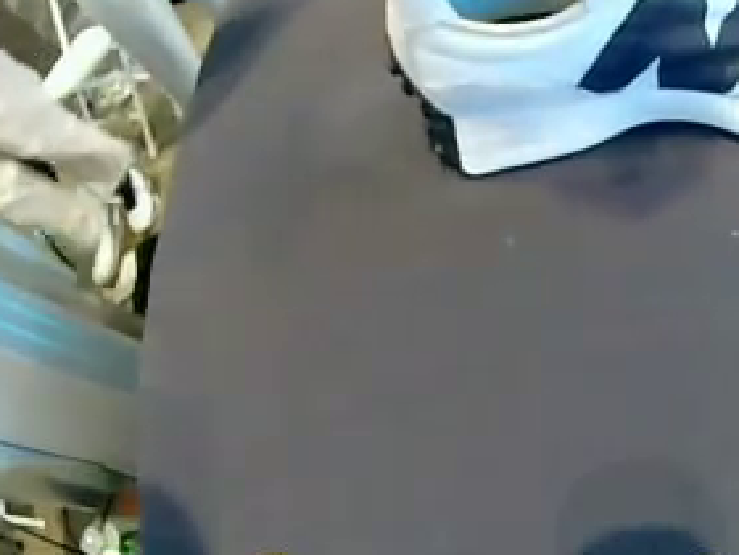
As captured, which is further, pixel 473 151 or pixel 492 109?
pixel 473 151

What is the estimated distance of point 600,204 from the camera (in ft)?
0.835

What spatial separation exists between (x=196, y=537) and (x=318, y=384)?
118 millimetres

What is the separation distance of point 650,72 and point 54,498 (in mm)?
809

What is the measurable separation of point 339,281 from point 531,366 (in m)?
0.118

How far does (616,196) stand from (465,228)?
7.8cm

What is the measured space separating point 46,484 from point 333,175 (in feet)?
1.936

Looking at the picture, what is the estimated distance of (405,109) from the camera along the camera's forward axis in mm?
339

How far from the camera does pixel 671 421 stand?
0.654 ft

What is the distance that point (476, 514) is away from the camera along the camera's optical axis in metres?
0.222

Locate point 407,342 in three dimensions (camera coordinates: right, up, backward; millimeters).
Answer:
(19, -32, -271)

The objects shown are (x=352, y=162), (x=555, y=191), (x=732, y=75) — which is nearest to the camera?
(x=732, y=75)

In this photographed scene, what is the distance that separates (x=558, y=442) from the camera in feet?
0.717

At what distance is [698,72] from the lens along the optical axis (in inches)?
8.39

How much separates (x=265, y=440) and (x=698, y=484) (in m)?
0.216

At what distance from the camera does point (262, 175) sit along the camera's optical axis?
0.374 m

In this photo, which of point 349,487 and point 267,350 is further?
point 267,350

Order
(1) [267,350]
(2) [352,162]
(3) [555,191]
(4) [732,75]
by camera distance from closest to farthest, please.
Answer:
(4) [732,75]
(3) [555,191]
(1) [267,350]
(2) [352,162]

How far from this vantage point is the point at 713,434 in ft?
0.619

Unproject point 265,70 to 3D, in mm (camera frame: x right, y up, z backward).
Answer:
(-91, 171, -433)

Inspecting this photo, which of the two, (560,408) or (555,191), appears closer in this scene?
(560,408)

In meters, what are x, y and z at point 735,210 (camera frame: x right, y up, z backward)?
(0.170, 0.038, -0.222)

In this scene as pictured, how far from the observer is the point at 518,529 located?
0.211 metres
